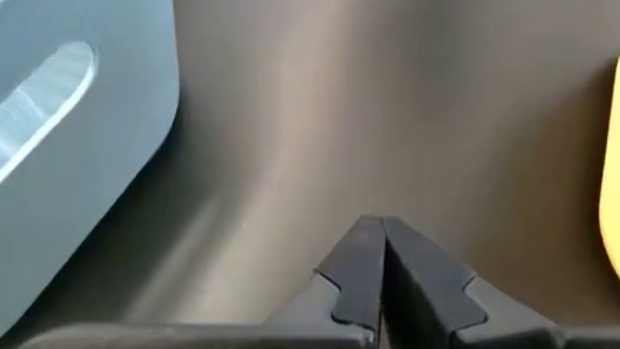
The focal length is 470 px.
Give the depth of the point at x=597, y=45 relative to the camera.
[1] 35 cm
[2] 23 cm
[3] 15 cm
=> 2
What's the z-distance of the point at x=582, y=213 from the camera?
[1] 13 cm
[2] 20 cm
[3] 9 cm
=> 2
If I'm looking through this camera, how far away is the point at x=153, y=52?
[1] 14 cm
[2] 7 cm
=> 1
